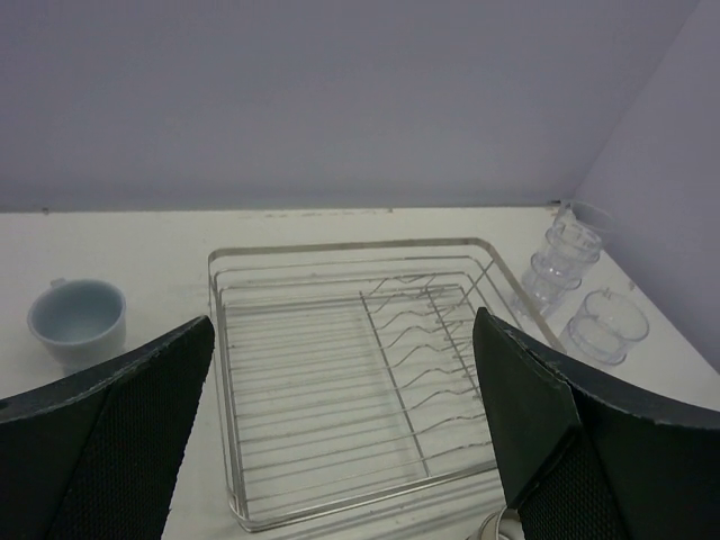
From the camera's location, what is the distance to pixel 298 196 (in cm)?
81.1

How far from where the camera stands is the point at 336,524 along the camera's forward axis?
0.440 metres

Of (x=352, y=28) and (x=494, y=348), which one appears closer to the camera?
(x=494, y=348)

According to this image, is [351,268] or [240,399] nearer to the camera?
[240,399]

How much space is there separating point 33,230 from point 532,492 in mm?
738

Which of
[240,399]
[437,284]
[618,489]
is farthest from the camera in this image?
[437,284]

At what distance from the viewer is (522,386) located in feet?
0.333

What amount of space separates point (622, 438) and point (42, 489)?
0.302ft

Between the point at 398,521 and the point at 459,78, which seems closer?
the point at 398,521

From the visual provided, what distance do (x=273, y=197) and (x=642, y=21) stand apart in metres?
0.719

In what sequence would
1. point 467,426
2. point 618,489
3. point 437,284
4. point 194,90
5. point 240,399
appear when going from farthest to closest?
point 437,284 → point 194,90 → point 467,426 → point 240,399 → point 618,489

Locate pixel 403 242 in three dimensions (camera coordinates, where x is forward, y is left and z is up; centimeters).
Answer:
(61.4, -5.1, 4.4)

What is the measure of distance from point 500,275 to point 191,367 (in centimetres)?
70.8

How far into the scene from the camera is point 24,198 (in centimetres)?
66.0

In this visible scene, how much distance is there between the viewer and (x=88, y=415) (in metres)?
0.080

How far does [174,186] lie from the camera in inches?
28.40

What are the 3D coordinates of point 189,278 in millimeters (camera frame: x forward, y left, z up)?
(618, 251, -7)

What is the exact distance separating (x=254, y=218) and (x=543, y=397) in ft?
2.288

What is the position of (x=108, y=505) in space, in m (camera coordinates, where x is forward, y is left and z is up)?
(0.087, 0.052, -0.046)

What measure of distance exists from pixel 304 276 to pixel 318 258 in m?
0.048

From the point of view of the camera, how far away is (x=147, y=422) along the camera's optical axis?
0.101m

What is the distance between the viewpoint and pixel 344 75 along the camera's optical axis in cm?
67.2

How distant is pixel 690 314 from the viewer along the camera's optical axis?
0.814 meters
